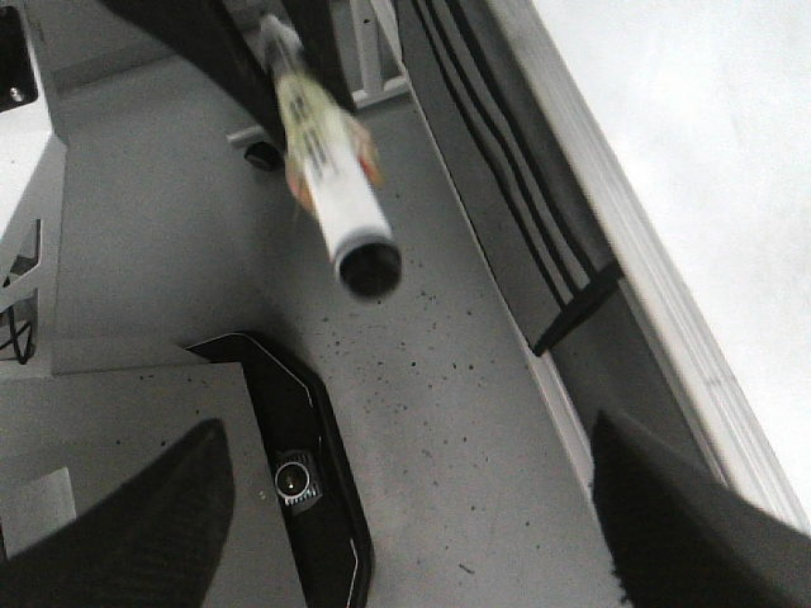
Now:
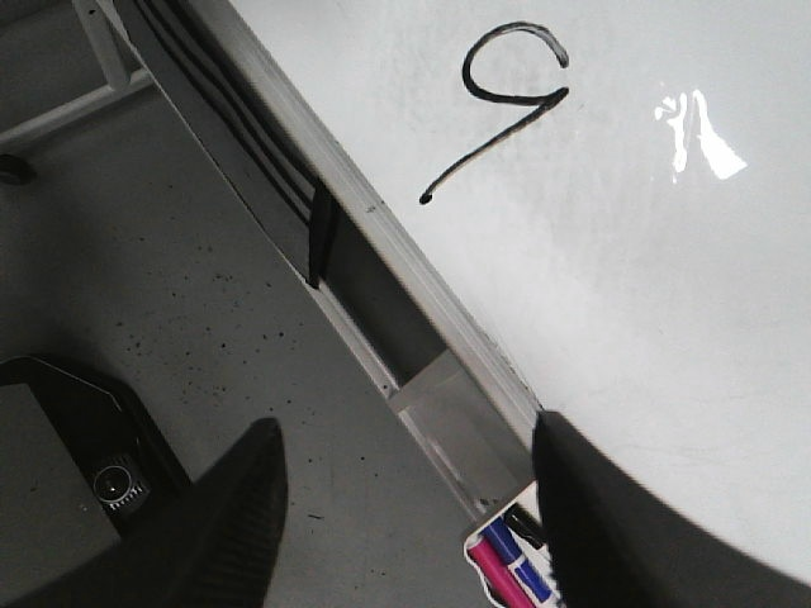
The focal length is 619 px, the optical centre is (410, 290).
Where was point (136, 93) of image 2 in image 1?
[388, 99]
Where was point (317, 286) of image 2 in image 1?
[540, 354]
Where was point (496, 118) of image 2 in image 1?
out of view
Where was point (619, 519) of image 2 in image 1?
on the gripper
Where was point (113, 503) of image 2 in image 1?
[288, 499]
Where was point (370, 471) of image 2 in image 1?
[533, 539]
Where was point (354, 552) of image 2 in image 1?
out of view
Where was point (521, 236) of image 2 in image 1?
out of view
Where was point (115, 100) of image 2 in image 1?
[367, 105]
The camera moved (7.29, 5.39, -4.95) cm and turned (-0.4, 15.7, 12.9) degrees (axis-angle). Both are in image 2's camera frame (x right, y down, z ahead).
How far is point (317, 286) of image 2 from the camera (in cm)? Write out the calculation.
In image 1: (540, 354)
Lens distortion: small
Without the rotation = (540, 354) rotated by (0.4, -15.7, -12.9) degrees = (380, 337)
Parallax in x = 380 - 317 = 63 px
Pixels from centre = 380 - 410 = -30 px
Depth = (focal length × move right - pixels from centre × move ahead) / parallax = (619 × 7.29 - (-30) × (-4.95)) / 63 = (4512.51 - 148.5) / 63 = 4364.01 / 63 = 69.3 cm
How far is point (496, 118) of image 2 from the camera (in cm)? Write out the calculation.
In image 1: out of view, so can't triangulate
Depth by eye ≈ 27.9 cm
